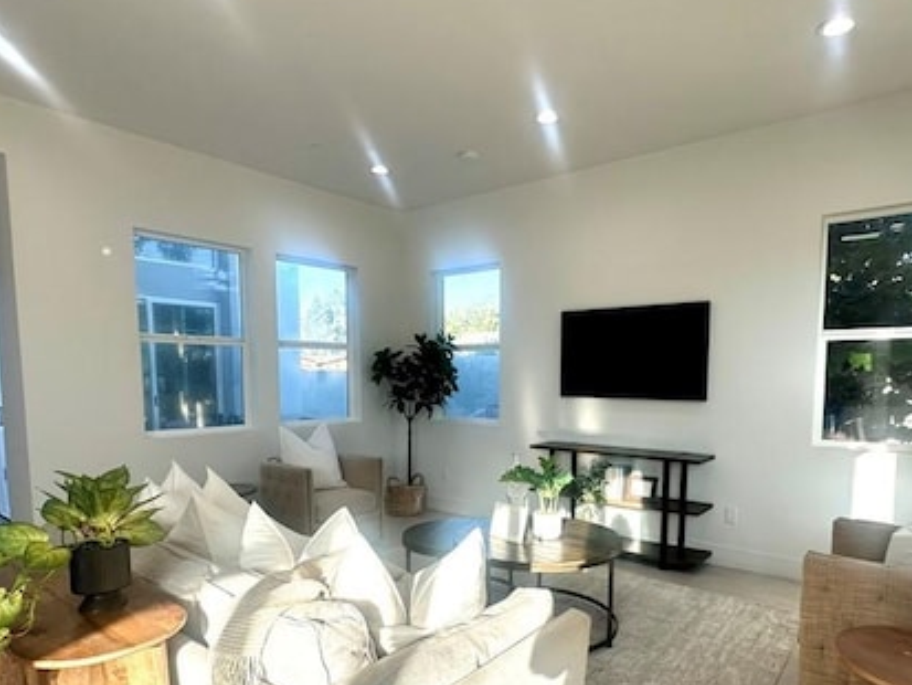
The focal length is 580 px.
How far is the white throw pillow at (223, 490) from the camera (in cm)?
229.2
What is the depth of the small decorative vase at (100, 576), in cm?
148.2
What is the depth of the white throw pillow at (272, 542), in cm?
188.5
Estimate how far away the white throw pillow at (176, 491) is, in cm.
237.7
